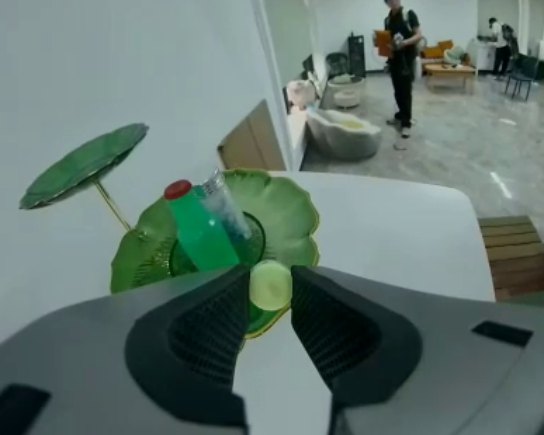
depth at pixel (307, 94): 2.56m
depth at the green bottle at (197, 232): 0.16m
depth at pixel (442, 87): 2.97m
